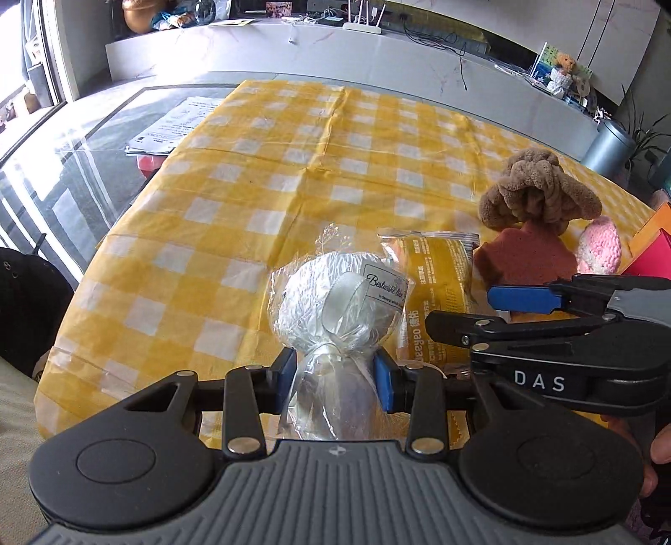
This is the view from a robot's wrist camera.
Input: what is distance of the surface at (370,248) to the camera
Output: 26.5 centimetres
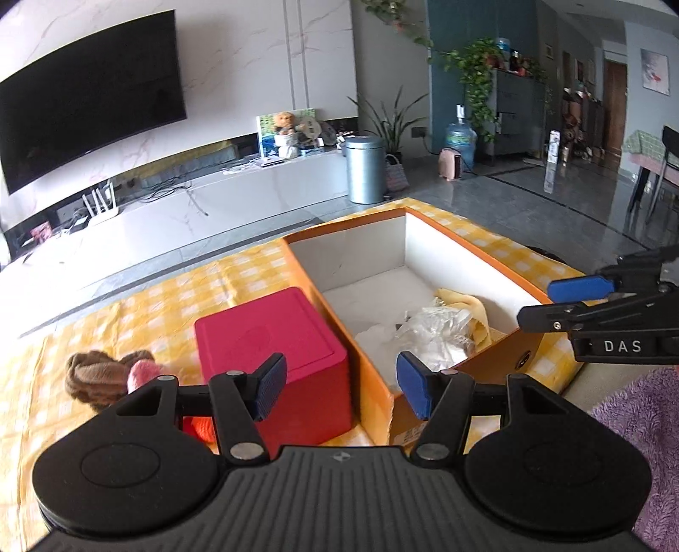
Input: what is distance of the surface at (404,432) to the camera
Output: 25.1 centimetres
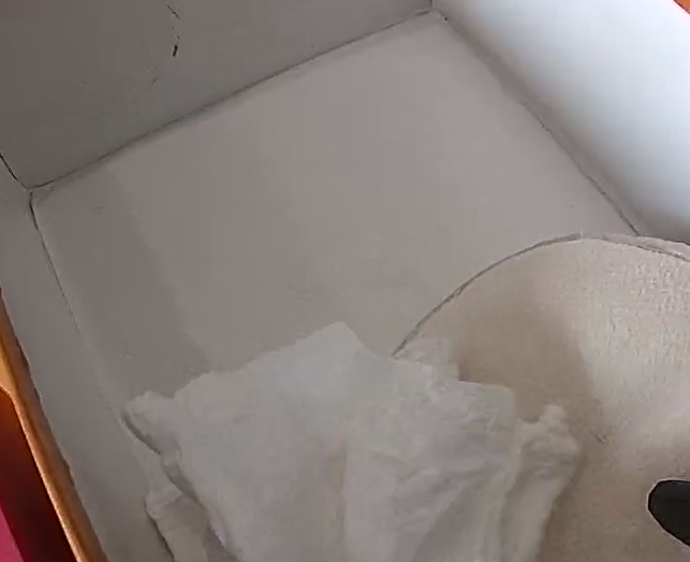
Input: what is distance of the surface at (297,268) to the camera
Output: 29.9 centimetres
